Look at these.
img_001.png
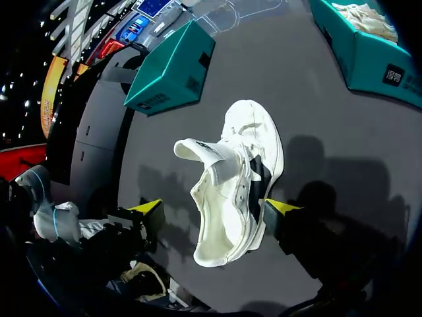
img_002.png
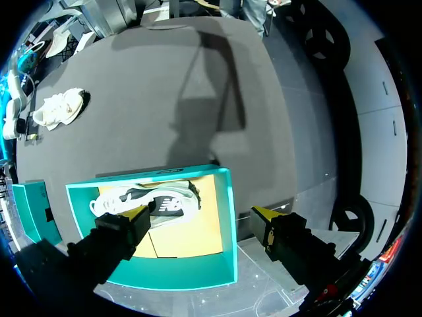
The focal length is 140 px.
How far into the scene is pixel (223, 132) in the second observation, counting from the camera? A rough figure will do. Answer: 377 mm
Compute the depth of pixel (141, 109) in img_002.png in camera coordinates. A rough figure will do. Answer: 350 mm
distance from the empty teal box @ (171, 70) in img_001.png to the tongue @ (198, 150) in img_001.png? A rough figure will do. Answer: 297 mm
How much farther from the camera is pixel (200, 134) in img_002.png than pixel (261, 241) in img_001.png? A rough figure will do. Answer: 156 mm
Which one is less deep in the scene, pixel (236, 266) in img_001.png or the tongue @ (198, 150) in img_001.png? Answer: The tongue @ (198, 150) in img_001.png
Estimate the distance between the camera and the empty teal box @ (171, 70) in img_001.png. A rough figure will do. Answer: 309 mm
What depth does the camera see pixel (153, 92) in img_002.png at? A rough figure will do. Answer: 353 mm
